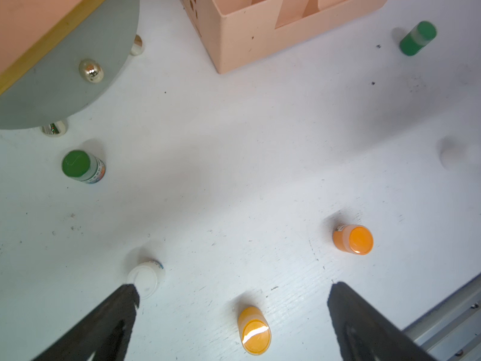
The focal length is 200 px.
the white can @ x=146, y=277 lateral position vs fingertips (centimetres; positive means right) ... -9.6
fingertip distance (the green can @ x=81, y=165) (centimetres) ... 23.0
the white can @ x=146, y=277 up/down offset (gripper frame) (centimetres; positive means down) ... 10.4
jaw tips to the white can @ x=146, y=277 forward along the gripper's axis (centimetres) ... 9.1
